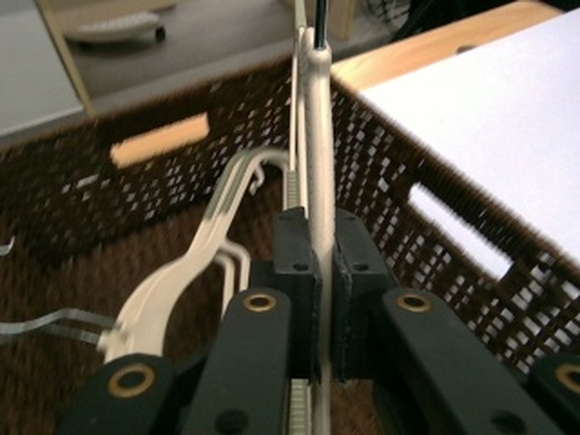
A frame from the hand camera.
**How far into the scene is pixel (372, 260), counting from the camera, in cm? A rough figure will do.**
9 cm.

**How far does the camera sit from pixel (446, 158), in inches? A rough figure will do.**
17 in.

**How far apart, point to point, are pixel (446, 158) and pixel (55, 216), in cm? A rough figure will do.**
38 cm.

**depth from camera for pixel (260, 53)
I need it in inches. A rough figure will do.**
67 in.

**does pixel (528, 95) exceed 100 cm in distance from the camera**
No.

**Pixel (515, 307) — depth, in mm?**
234 mm.

